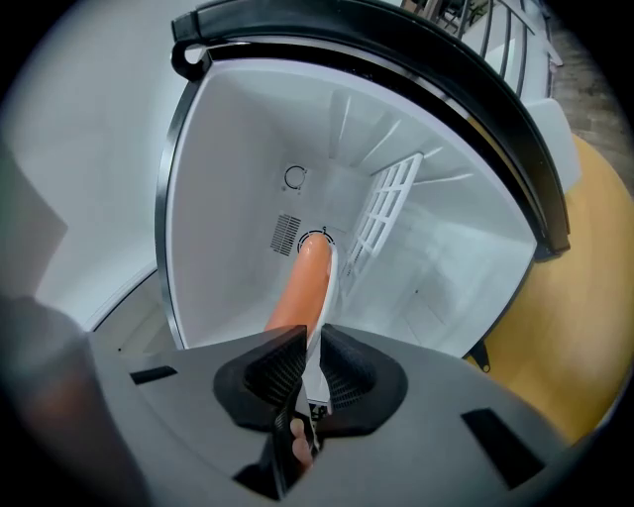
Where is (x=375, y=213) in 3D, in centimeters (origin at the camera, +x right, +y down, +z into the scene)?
(7.3, -4.6, 17.2)

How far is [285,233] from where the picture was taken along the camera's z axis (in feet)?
1.04

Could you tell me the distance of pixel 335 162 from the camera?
0.832 ft

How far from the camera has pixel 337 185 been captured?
276 millimetres

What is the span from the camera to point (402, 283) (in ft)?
1.07

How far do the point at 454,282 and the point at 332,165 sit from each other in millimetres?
316

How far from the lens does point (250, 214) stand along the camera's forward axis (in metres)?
0.25

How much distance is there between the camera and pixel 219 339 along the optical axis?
220mm

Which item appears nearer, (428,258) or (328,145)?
(328,145)

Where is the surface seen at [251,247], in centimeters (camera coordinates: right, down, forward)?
(-14.5, -0.9, 32.1)

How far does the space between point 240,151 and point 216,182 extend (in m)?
0.05

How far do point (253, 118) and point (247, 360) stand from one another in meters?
0.22

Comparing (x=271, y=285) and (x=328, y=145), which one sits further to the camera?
(x=271, y=285)

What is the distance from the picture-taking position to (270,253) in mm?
335

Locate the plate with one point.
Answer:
(332, 280)

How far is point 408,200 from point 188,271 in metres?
0.39

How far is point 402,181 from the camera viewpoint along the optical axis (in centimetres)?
13.0

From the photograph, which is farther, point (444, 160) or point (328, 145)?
point (328, 145)
